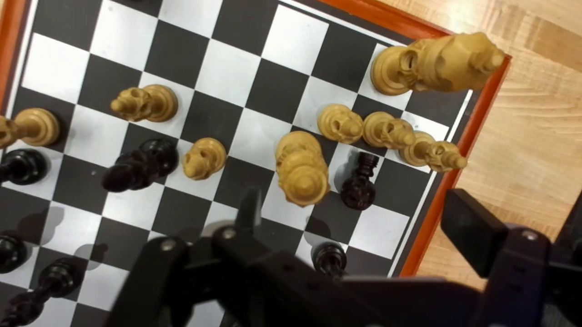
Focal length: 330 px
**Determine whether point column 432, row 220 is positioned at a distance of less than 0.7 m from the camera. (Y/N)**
Y

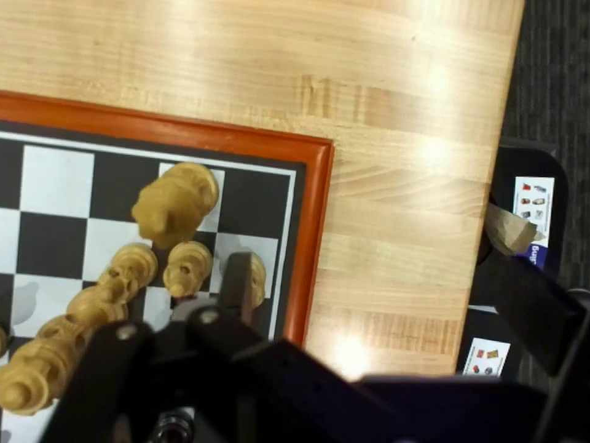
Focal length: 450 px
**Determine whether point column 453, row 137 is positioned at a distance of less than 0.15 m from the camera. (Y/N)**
N

